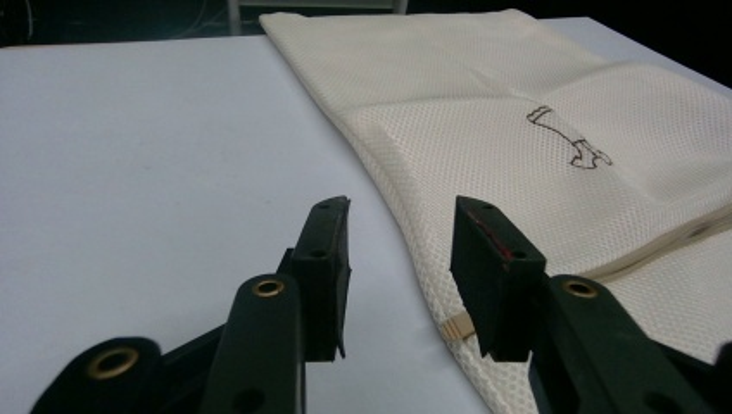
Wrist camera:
Ranking the bag at pixel (534, 130) and the surface at (579, 330) by distance from the camera, which comes out farther?
A. the bag at pixel (534, 130) B. the surface at (579, 330)
=> A
Which of the surface at (427, 200) and the surface at (408, 121) is at the front, depth-wise?
A. the surface at (427, 200) B. the surface at (408, 121)
=> A
For this image, determine the depth of the surface at (216, 202).
A. 10.8cm B. 22.8cm
=> B
Estimate the camera's range to the surface at (413, 42).
A. 7.9cm B. 23.6cm C. 40.8cm D. 13.6cm
=> C
Compared to the surface at (164, 306), how much farther from the lens is the surface at (164, 156)?
A. 2.3cm B. 6.6cm C. 1.4cm D. 3.9cm
=> B
Taking depth into account, what's the distance between the bag at pixel (534, 130) and the surface at (164, 306)?
A. 29.9cm B. 55.1cm
=> A
